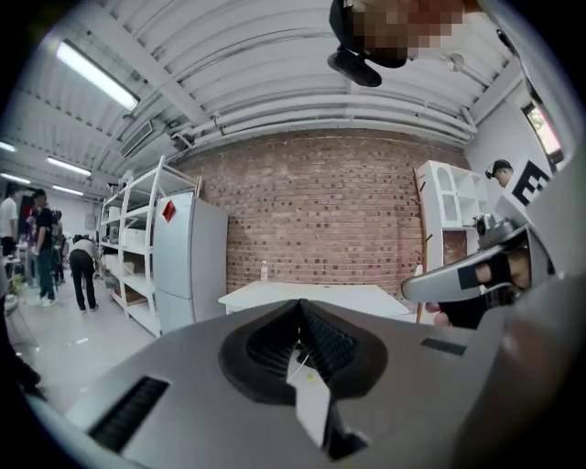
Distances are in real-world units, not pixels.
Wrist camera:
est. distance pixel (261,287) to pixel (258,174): 1.20 m
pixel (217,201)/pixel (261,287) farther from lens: Pixel (217,201)
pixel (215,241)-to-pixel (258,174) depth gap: 0.27 m
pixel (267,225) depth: 1.41 m
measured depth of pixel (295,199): 1.39 m
